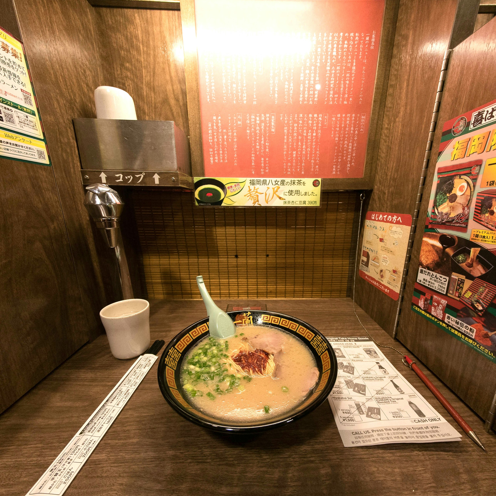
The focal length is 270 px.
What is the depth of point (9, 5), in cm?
32.4
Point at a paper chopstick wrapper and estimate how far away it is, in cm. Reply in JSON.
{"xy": [87, 438], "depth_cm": 27.6}
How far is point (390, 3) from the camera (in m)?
0.44
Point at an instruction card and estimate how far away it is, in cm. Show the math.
Location: (380, 400)
Edges: (328, 340), (442, 442)
Span in pixels = sqrt((442 - 328)^2 + (442 - 340)^2) = 153 px
Actual span: about 17.3 cm
Distance from the camera = focal length * actual span / span in pixels = 270 * 17.3 / 153 = 30.5 cm
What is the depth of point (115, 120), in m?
0.39
